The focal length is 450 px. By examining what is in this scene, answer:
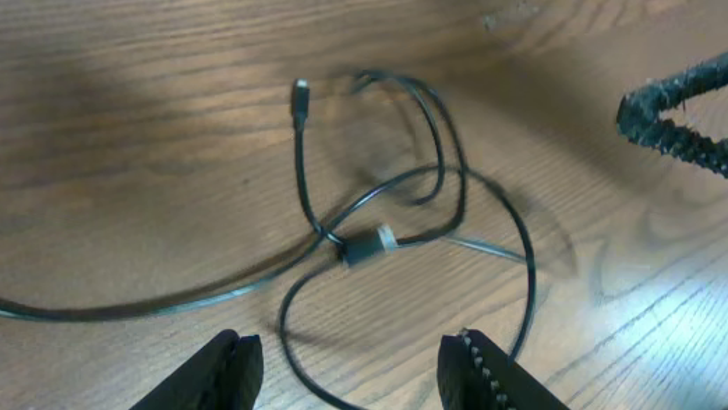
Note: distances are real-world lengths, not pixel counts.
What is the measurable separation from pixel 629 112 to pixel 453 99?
0.20 m

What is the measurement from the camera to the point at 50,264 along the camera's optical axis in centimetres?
22.6

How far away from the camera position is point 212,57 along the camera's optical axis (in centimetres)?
29.1

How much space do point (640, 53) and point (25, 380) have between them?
2.004ft

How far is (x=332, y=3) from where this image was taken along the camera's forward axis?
34.3 centimetres

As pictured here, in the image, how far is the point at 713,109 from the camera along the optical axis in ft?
1.77

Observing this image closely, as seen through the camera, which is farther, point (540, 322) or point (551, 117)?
point (551, 117)

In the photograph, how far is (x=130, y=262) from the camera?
242 millimetres

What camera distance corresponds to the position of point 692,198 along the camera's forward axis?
18.87 inches

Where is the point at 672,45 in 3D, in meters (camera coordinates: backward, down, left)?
(-0.542, -0.191, -0.368)

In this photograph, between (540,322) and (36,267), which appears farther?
(540,322)

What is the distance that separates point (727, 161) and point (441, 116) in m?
0.20

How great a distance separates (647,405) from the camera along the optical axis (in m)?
0.38

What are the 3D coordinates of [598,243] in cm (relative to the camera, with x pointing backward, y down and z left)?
(-40.2, 3.3, -20.6)

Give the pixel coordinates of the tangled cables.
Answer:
(363, 243)

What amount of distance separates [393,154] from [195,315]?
0.17 meters

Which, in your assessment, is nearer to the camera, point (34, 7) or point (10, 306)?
point (10, 306)

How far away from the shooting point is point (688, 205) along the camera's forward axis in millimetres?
472
